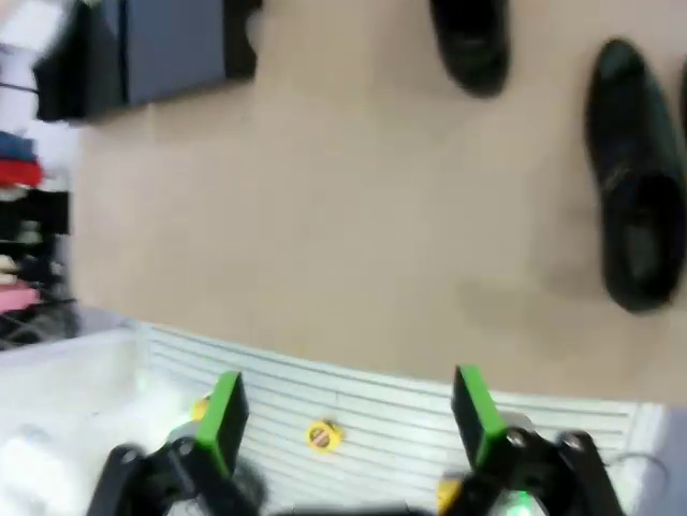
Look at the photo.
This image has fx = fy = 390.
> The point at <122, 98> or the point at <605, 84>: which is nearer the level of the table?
the point at <605, 84>
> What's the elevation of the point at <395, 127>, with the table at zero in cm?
0 cm
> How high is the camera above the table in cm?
42 cm
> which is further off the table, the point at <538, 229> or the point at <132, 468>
the point at <132, 468>
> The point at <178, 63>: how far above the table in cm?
7 cm
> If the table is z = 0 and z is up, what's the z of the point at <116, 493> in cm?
38 cm
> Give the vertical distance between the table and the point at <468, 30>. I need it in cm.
8 cm
